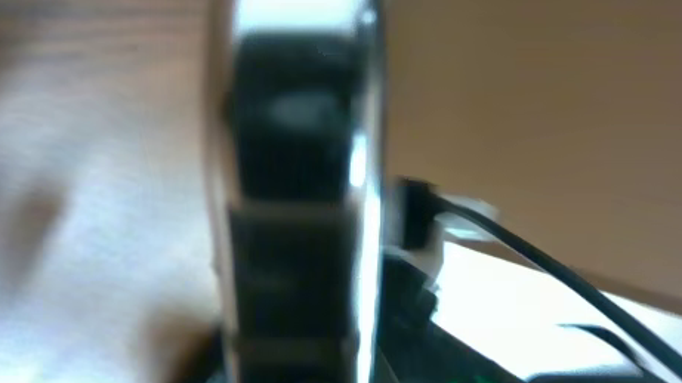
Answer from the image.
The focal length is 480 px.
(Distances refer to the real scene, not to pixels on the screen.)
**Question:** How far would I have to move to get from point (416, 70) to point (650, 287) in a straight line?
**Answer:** They're about 54 cm apart.

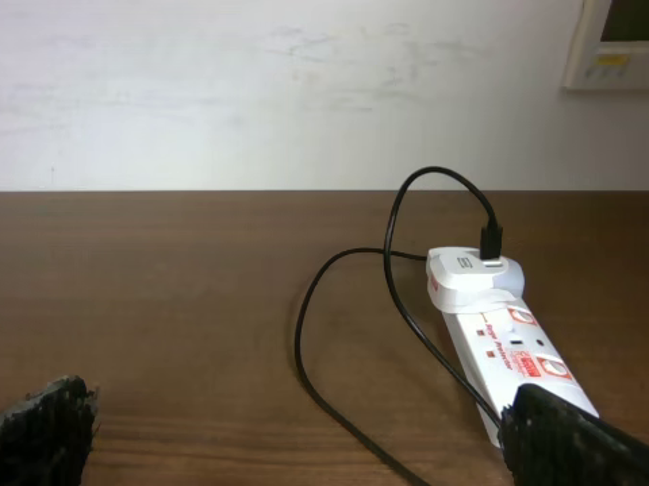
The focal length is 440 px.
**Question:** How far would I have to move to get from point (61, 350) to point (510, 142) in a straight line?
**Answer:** They're about 57 cm apart.

